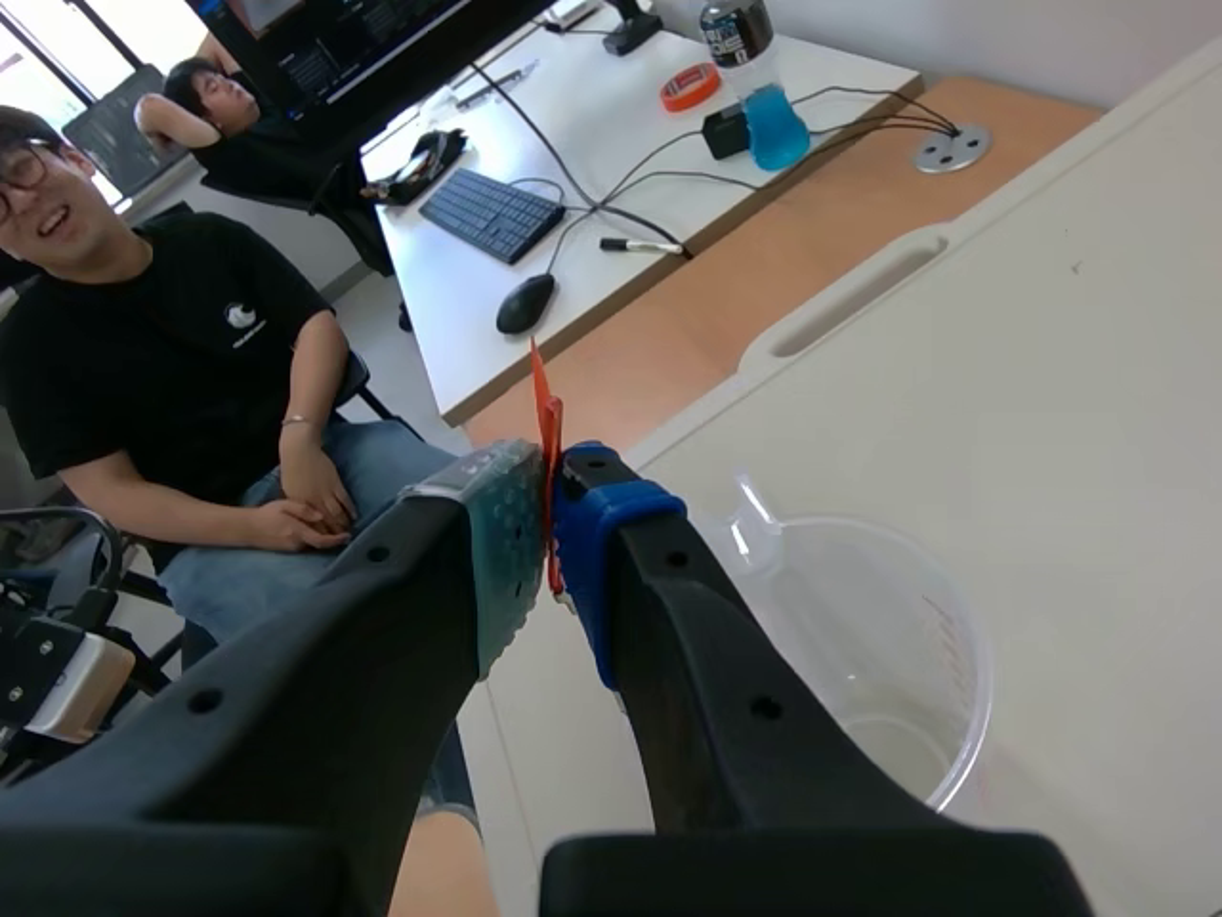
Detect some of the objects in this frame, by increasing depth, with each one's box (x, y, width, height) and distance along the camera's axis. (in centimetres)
1. clear plastic beaker: [693, 476, 300, 344], 27.8 cm
2. plastic bottle: [701, 0, 110, 172], 76.8 cm
3. blue liquid container: [743, 84, 68, 88], 86.9 cm
4. black power adapter: [703, 105, 47, 55], 92.1 cm
5. black computer mouse: [496, 273, 62, 61], 92.7 cm
6. red tape roll: [661, 63, 61, 50], 109.5 cm
7. black monitor: [185, 0, 369, 155], 111.7 cm
8. black keyboard: [420, 168, 145, 96], 112.5 cm

